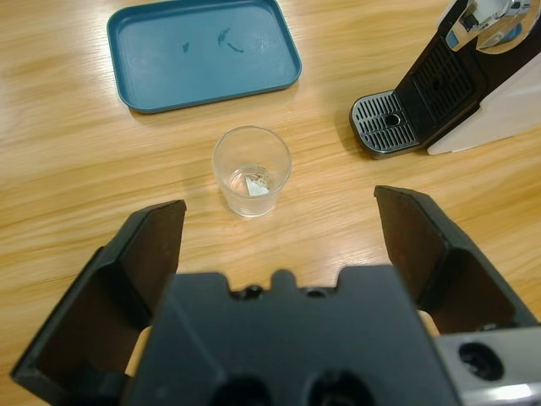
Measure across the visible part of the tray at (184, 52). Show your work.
Real size ≈ 24.2 cm
Opposite edges: (113, 64), (289, 32)
Apparent size = √((289 − 113)² + (64 − 32)²) = 179 px
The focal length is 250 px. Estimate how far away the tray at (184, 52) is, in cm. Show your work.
Depth = focal length × real size ÷ apparent size = 250 × 24.2 ÷ 179 = 33.8 cm
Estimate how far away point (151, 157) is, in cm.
30.2
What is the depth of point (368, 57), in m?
0.377
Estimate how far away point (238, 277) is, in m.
0.280
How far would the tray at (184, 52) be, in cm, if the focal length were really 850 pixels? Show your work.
Depth = focal length × real size ÷ apparent size = 850 × 24.2 ÷ 179 = 114.9 cm
